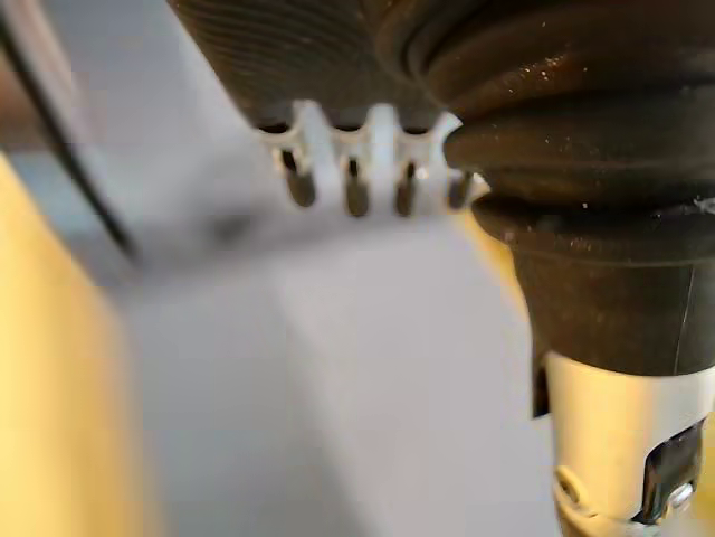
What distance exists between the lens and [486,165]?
63mm

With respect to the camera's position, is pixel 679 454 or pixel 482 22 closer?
pixel 482 22

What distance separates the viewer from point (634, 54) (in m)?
0.04

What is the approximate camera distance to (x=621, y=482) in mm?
88

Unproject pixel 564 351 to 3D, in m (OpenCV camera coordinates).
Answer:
(0.048, 0.018, 0.083)

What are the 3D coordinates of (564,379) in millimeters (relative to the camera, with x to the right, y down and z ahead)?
(51, 26, 88)

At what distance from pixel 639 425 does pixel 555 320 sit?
29 millimetres

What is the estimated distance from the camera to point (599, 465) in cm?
9.0

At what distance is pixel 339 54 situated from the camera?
7.2 cm

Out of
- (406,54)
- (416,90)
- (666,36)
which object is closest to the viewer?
(666,36)

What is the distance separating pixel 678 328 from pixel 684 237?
2.0cm

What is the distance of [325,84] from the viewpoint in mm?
80

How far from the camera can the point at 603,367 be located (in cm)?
7.5

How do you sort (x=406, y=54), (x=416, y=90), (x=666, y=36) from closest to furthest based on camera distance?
(x=666, y=36) → (x=406, y=54) → (x=416, y=90)

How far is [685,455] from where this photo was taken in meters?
0.08

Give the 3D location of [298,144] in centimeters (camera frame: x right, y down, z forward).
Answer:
(-3.4, -6.6, 16.6)

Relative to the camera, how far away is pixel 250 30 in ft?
0.22

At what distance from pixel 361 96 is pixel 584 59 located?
0.05m

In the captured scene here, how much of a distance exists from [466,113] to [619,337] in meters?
0.05

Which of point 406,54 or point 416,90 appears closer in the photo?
point 406,54

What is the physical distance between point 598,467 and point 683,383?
3.7 centimetres

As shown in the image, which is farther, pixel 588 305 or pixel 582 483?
pixel 582 483

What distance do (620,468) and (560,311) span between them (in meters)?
0.05
